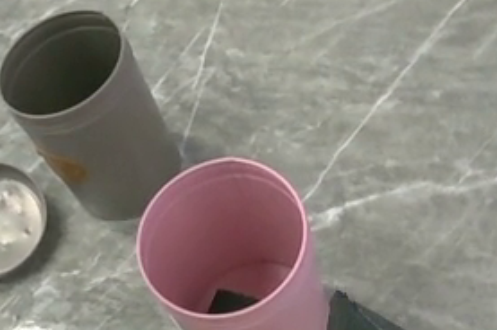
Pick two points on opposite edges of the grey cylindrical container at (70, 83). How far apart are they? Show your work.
Actual size ≈ 9.9 cm
Edge pixels: (40, 153), (144, 80)
Size in the image = √((144 − 40)² + (153 − 80)²) = 127 px
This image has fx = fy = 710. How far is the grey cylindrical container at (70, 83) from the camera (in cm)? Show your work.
Depth = focal length × actual size ÷ size in the image = 710 × 9.9 ÷ 127 = 55.3 cm
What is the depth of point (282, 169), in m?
0.610
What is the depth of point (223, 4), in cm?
72.6
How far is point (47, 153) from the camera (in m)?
0.559
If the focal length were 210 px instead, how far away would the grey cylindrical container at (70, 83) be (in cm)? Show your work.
Depth = focal length × actual size ÷ size in the image = 210 × 9.9 ÷ 127 = 16.4 cm
